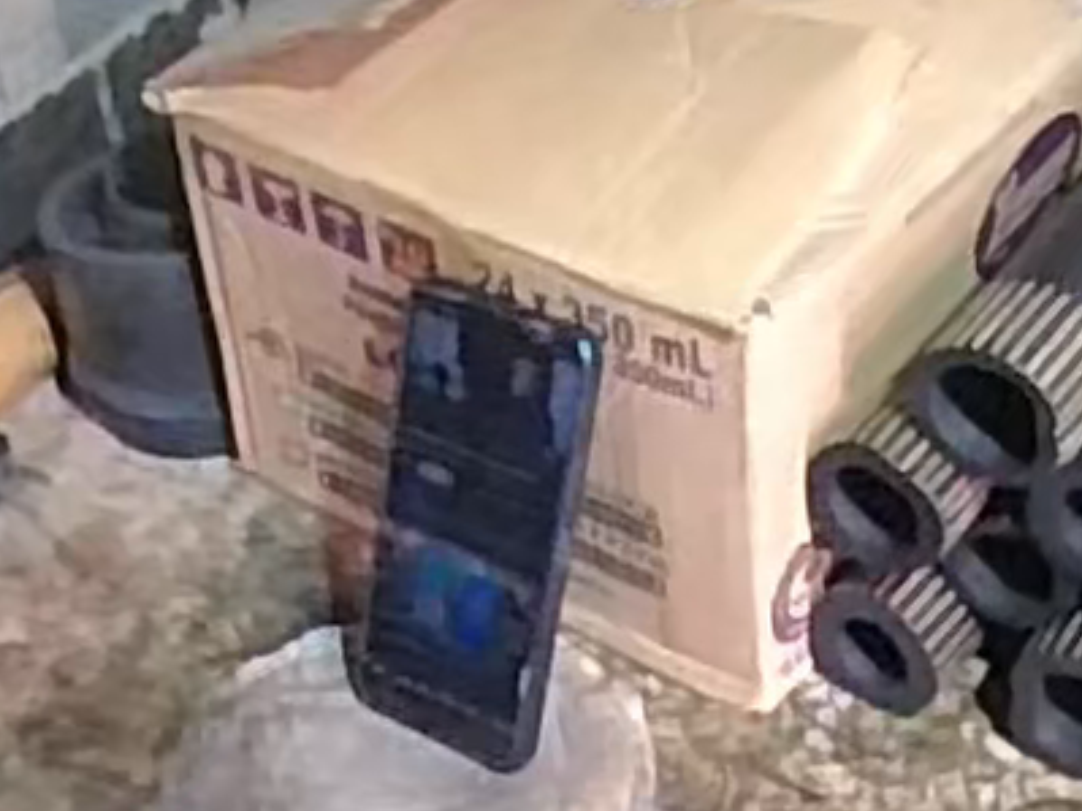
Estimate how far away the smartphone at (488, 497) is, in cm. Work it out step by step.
Edge pixels: (514, 299), (431, 742)
True size parallel to the image plane ~ 15.6 cm
Size in pixels = sqrt((514 - 431)**2 + (742 - 299)**2) = 451 px
Focal length ~ 1920 px
Depth = focal length * true size / size in pixels = 1920 * 15.6 / 451 = 66.4 cm
